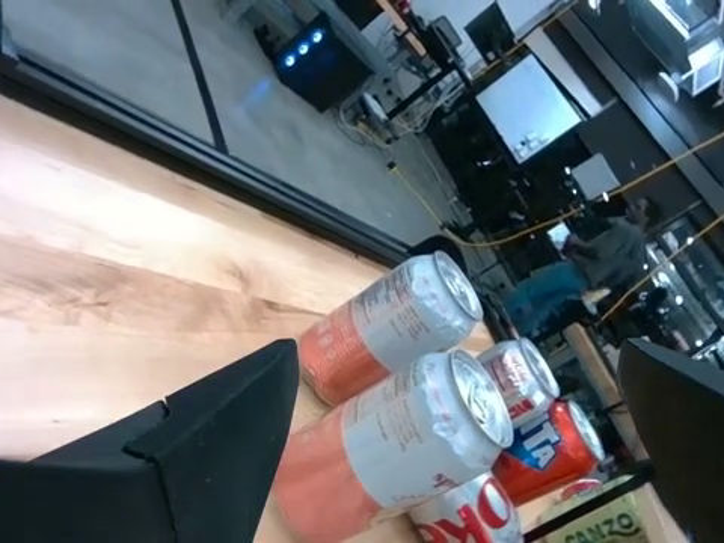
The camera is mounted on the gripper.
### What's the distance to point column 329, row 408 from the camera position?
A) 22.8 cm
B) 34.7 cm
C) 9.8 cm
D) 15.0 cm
B

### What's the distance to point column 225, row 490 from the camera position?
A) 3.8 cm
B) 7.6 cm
B

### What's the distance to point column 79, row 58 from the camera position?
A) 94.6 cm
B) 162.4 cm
B

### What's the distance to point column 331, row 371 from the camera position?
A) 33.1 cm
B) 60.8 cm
A

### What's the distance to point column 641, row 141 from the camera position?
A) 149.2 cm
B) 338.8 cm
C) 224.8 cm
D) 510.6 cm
B

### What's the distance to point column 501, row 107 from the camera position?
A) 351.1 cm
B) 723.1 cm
A

